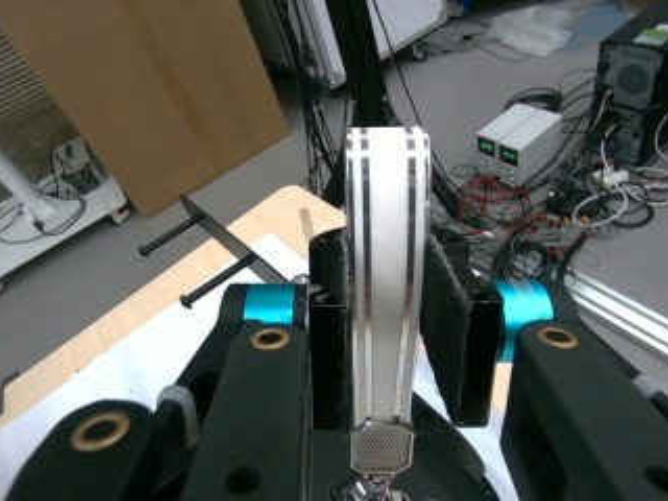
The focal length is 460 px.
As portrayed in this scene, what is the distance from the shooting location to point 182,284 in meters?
0.563

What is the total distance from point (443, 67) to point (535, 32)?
42.9 cm

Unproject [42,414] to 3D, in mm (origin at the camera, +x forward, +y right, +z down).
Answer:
(463, -297, 167)

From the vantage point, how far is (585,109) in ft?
5.179

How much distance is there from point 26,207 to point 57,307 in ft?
1.954

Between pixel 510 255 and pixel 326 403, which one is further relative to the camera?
pixel 510 255

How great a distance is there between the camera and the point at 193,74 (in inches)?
65.29

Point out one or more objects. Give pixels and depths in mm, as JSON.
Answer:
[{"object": "white key fob", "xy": [387, 291], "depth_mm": 93}]

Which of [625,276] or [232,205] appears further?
[232,205]

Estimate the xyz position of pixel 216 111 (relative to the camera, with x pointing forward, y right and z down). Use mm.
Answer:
(1780, -461, -544)

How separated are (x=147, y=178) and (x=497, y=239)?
1.317 m

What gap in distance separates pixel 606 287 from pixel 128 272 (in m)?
1.515

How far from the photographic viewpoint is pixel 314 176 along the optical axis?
52.66 inches

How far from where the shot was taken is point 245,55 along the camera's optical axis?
1727 millimetres

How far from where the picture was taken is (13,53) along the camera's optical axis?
1.914 metres

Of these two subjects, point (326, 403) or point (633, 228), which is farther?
point (633, 228)

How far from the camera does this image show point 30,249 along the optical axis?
1.806m

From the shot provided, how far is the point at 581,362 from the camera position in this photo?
6.2cm
